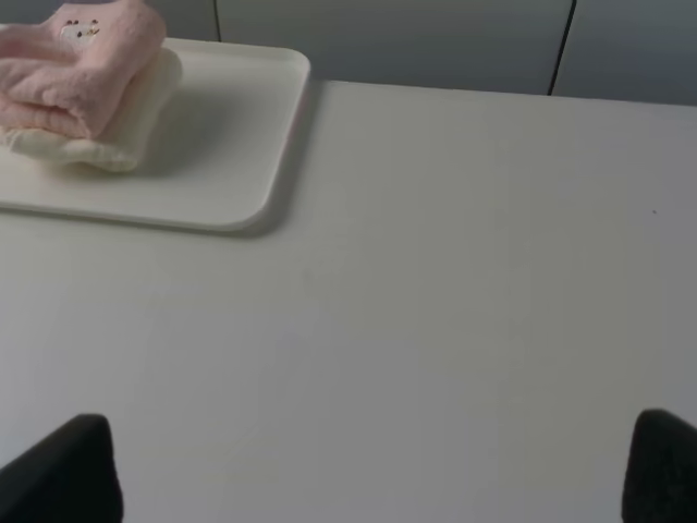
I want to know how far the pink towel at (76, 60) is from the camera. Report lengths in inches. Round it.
Approx. 22 inches.
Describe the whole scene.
A pink folded towel with a small animal face on it rests on a cream folded towel, and both sit on a white tray at the upper left. The tray is on a mostly empty pale surface with grey panels behind it. Two dark gripper fingers show at the lower left and lower right edges.
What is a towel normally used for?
Drying or wiping things
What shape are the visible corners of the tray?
The visible corners of the tray are rounded.
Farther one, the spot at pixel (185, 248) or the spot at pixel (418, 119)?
The spot at pixel (418, 119).
